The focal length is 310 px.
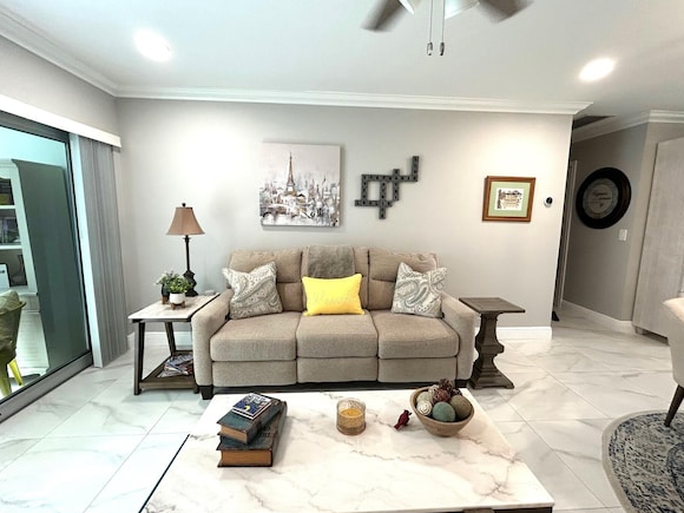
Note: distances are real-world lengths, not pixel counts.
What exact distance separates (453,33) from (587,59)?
3.60 feet

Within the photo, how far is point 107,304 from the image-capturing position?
2.79 m

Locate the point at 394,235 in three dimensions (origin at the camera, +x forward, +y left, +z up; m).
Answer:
(3.21, -0.55, 0.22)

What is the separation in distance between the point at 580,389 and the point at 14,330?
165 inches

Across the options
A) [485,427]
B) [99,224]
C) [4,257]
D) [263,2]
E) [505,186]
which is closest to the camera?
[485,427]

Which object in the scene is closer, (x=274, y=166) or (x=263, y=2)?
(x=263, y=2)

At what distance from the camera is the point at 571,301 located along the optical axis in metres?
4.43

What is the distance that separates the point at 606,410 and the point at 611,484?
0.77m

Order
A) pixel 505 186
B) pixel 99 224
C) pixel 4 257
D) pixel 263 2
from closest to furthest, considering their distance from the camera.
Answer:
pixel 263 2
pixel 4 257
pixel 99 224
pixel 505 186

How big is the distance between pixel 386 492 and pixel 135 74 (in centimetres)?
334

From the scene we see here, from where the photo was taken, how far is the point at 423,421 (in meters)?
1.28

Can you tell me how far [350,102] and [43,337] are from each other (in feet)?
10.5

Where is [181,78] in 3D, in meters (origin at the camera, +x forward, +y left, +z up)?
(2.66, 1.36, 1.51)

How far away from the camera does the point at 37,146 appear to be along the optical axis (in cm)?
232

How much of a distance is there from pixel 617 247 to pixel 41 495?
17.6 ft

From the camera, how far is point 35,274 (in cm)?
235

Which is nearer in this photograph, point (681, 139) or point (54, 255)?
point (54, 255)

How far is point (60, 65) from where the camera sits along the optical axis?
2.29 m

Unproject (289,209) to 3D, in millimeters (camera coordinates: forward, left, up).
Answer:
(3082, 511, 468)

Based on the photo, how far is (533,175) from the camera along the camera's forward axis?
318cm

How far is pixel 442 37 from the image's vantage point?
1.91 m

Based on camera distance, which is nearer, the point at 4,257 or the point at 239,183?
the point at 4,257

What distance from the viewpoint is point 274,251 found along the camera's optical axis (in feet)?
9.59
